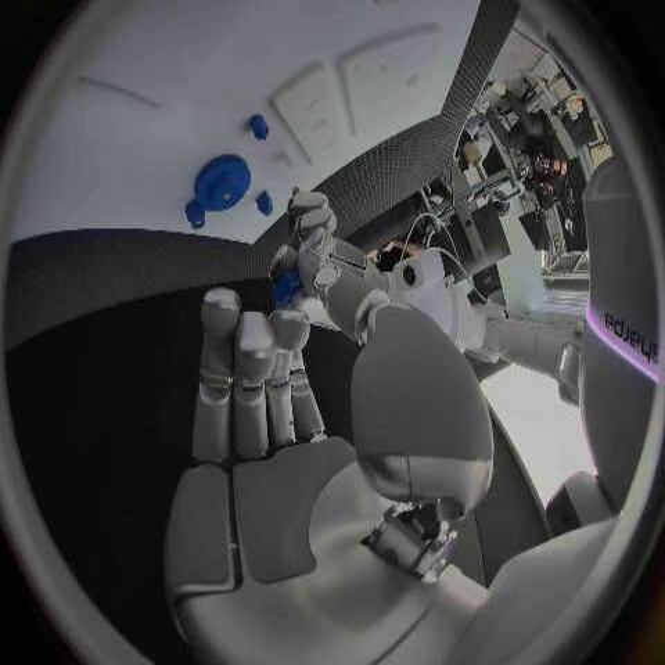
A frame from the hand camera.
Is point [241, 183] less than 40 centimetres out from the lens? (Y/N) Y
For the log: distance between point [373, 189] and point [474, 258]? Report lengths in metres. 0.913
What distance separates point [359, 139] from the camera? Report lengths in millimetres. 206
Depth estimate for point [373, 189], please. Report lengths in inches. 15.4
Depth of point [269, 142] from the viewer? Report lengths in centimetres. 15.0
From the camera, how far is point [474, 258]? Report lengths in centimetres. 87.8
